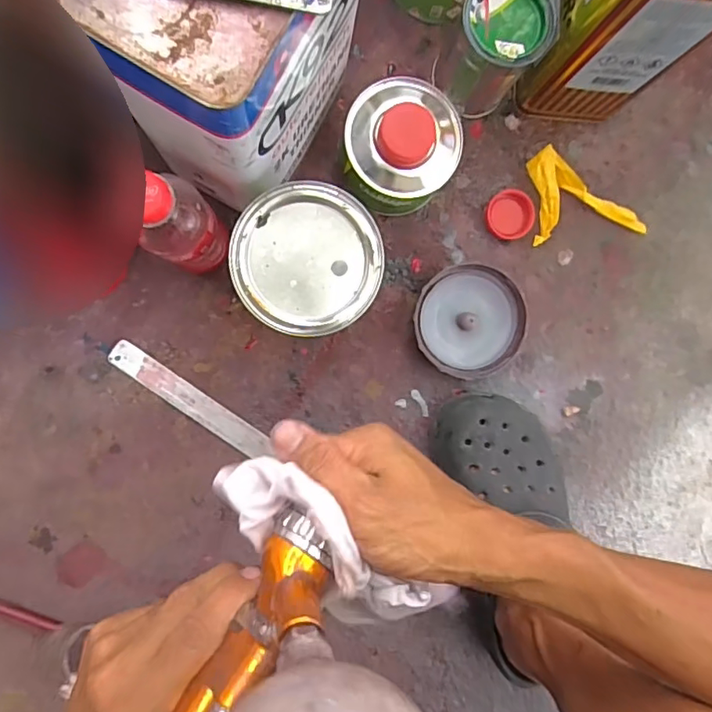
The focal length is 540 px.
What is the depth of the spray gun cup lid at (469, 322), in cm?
52.4
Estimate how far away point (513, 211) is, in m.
0.527
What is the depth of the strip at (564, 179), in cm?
53.5
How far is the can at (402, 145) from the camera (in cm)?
48.5
